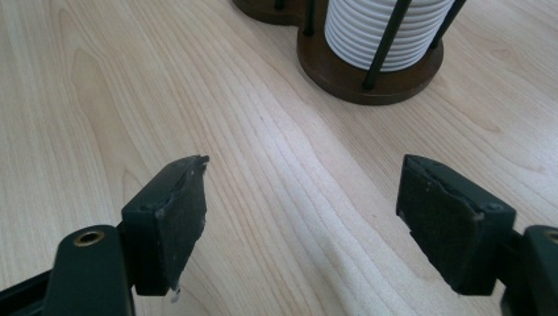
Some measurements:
range to the stacked cups at (357,34): 18.0 centimeters
estimated depth of the point at (149,250): 6.5 centimeters
depth at the point at (33,74): 22.2 centimeters
measured depth of the point at (378,137): 19.0 centimeters
3D distance between the point at (291,65) and the stacked cups at (357,34): 5.7 centimeters
